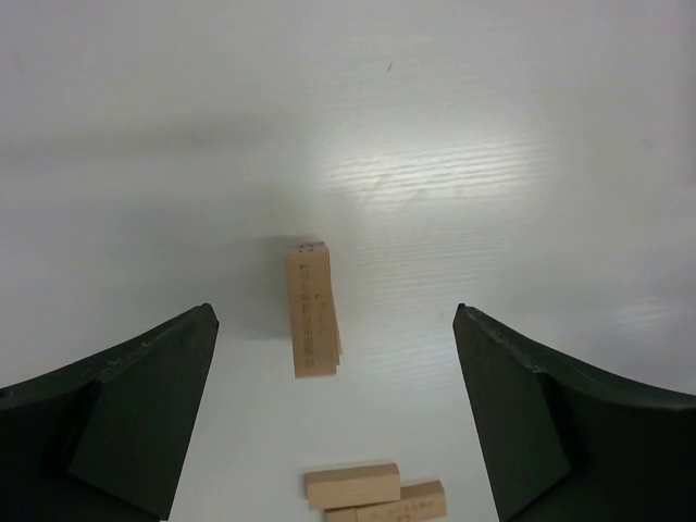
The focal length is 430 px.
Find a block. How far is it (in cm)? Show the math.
Position in the image: (368, 484)
Endpoints: (306, 492), (399, 481)
Span in the image = √((399 - 306)² + (492 - 481)²) = 94 px
Physical span ≈ 7.4 cm
Depth = focal length · physical span / span in the image = 430 · 7.4 / 94 = 33.9 cm
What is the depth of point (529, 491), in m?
0.088
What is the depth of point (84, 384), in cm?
8.0
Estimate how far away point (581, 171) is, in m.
0.318
